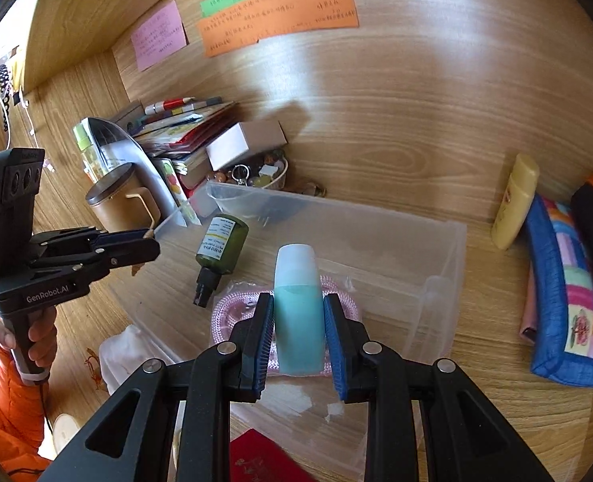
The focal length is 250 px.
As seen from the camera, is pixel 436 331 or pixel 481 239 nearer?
pixel 436 331

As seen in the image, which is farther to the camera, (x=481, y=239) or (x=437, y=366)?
(x=481, y=239)

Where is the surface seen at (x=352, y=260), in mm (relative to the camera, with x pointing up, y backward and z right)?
(-18, -225, 52)

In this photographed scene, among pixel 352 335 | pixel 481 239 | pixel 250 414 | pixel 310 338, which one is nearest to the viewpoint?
pixel 352 335

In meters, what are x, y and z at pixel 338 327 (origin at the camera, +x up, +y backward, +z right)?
(-0.034, -0.091, 0.016)

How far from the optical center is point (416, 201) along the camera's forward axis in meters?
0.274

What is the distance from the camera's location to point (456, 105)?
0.177 metres

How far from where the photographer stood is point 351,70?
20.6 centimetres

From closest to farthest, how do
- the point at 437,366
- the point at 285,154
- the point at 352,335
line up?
1. the point at 437,366
2. the point at 352,335
3. the point at 285,154

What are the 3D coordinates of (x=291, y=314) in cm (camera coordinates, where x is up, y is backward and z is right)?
(-3.4, -11.1, -0.2)

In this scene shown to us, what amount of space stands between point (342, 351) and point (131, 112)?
506 millimetres

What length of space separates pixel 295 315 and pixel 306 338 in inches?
0.48

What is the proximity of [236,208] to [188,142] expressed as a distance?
100 millimetres

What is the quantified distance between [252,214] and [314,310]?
0.551 feet

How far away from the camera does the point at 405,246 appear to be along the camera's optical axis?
180 millimetres

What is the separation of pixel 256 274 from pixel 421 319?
0.163 metres

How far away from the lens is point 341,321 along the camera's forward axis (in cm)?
9.5

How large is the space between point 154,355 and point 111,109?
49.4 cm

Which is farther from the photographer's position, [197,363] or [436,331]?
[436,331]

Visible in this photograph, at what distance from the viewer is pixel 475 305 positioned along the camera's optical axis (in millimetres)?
174

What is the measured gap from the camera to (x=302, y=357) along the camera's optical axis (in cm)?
10.4

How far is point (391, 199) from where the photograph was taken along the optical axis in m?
0.290

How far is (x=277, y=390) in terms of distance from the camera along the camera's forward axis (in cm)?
16.4
